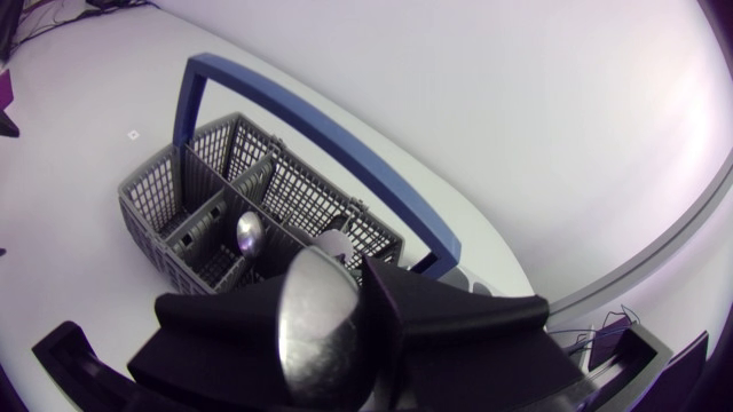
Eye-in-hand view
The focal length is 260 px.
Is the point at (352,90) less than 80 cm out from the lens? Yes.
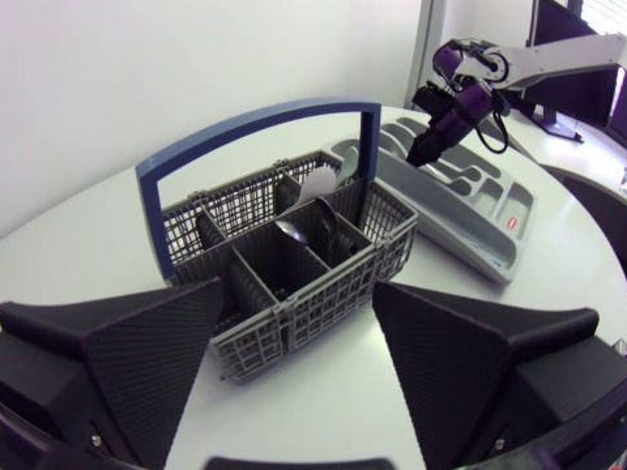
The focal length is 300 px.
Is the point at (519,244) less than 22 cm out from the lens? No.
